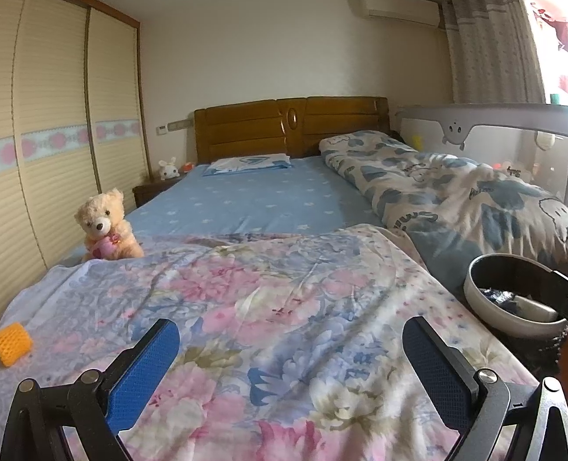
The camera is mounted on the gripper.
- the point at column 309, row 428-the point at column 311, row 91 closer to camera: The point at column 309, row 428
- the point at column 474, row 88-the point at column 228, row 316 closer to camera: The point at column 228, row 316
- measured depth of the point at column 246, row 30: 1.99 meters
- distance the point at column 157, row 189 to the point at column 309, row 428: 2.30 meters
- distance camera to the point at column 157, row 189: 2.13 meters
